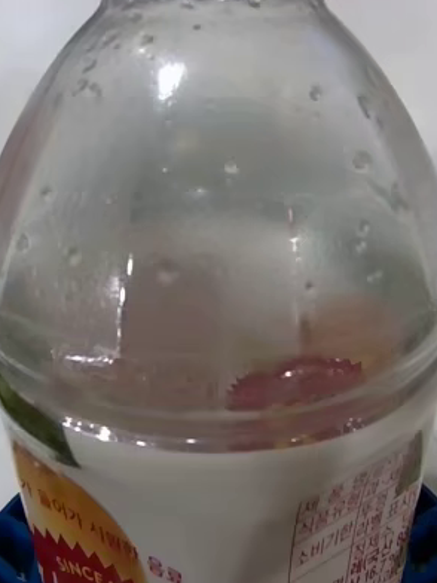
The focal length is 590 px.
**Question:** If I'm looking through this camera, how far away is pixel (402,69)?
**Answer:** The camera is 58.5 cm from pixel (402,69).

**Question:** distance camera pixel (335,3)
**Answer:** Approximately 62.2 cm.

**Question:** What is the distance between pixel (39,72) and pixel (390,17), measured point to point?
**Answer:** Looks like 37.8 cm.

**Question:** camera to pixel (390,17) distance pls
**Answer:** Somewhere near 60.9 cm.

**Question:** For this image, determine the depth of pixel (402,24).
**Answer:** Maybe 60.4 cm.

